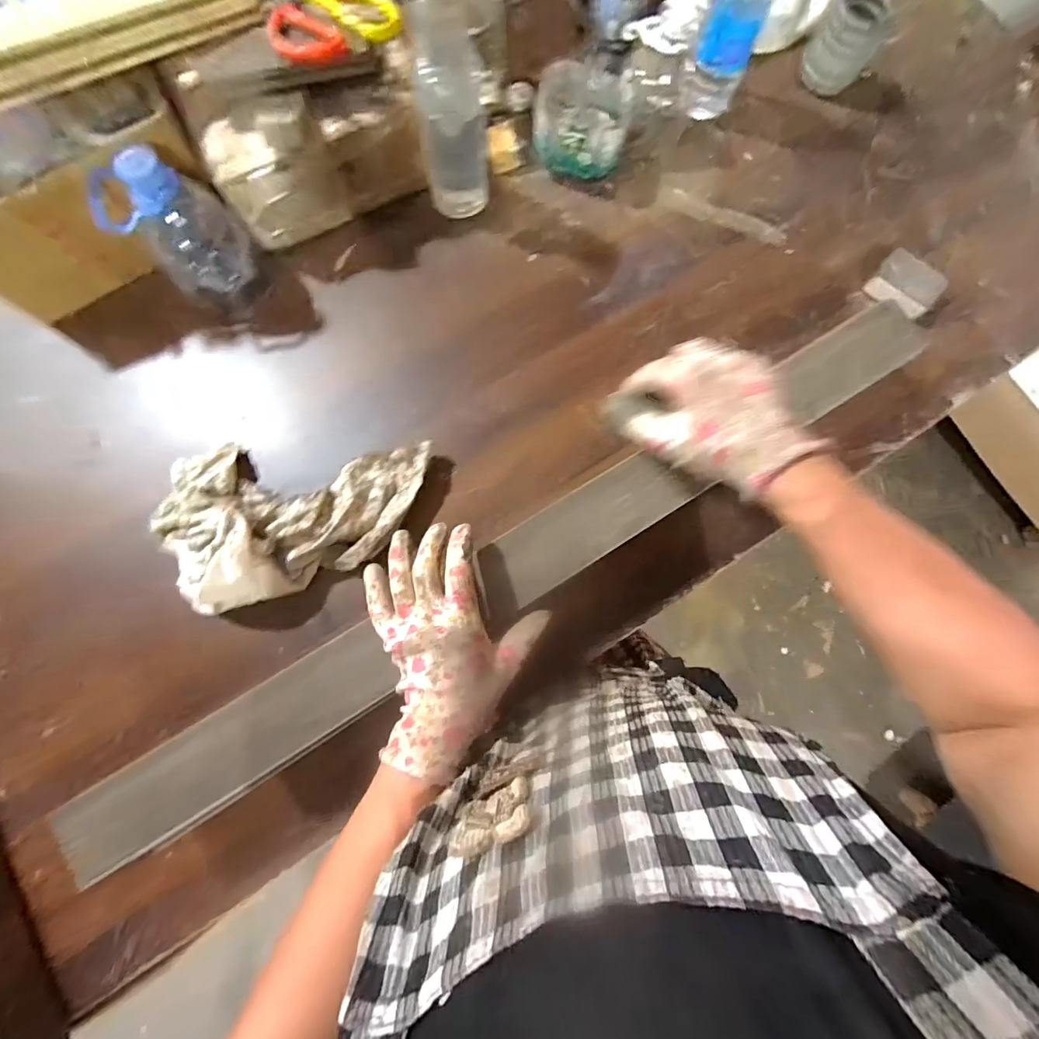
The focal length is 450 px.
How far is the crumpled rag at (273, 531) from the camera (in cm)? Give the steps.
Edges: (150, 531), (432, 450)
Physical size: about 28.6 cm
Apparent size = sqrt((432 - 150)^2 + (531 - 450)^2) = 293 px
Depth = focal length * physical size / apparent size = 450 * 28.6 / 293 = 43.9 cm
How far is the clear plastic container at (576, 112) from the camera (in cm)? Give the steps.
Edges: (582, 59), (582, 180)
Physical size: about 14.0 cm
Apparent size = 180 - 59 = 121 px
Depth = focal length * physical size / apparent size = 450 * 14.0 / 121 = 52.1 cm
